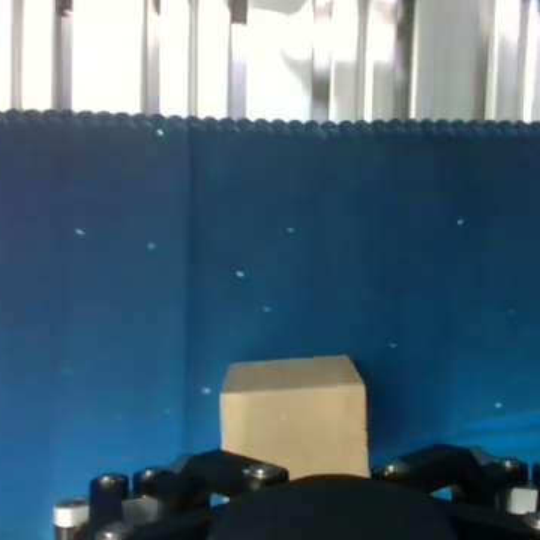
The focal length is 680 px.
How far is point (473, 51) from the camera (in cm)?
33.3
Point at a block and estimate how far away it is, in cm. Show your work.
Location: (293, 399)
Endpoints: (221, 419), (365, 415)
Apparent size = sqrt((365 - 221)^2 + (419 - 415)^2) = 144 px
Actual size: about 5.8 cm
Distance = focal length * actual size / apparent size = 680 * 5.8 / 144 = 27.4 cm
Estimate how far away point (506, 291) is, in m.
0.342
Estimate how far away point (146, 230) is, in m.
0.322
